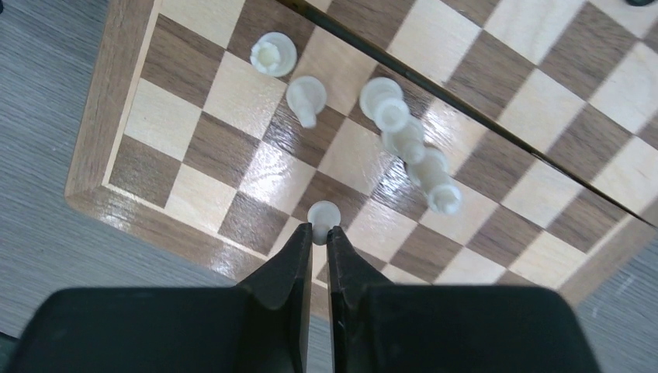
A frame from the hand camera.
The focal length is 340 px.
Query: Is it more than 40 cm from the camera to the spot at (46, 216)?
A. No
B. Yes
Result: A. No
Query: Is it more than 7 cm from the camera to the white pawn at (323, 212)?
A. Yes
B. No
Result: A. Yes
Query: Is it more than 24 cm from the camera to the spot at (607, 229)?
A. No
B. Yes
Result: A. No
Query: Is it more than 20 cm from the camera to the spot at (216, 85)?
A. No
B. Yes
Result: A. No
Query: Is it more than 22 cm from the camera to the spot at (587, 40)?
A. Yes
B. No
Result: B. No
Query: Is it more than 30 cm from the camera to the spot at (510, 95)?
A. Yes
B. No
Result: B. No
